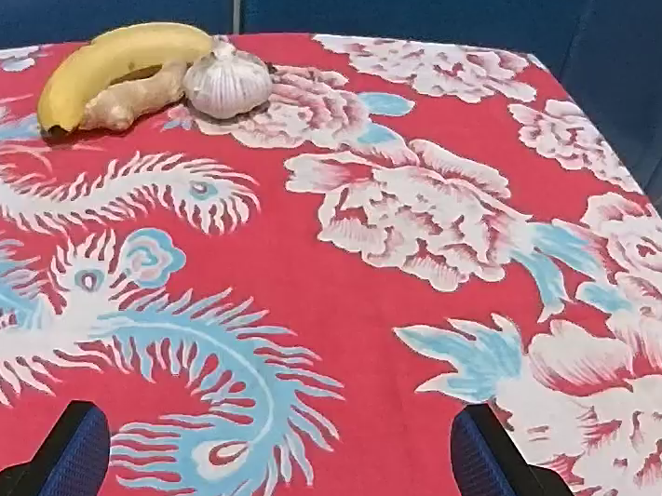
**Question:** Turn this picture upside down. Is the garlic bulb then on the left or right of the yellow banana?
**Answer:** left

**Question:** To slide the yellow banana toward the garlic bulb, which way should I push it, left or right, from the camera's view?
**Answer:** right

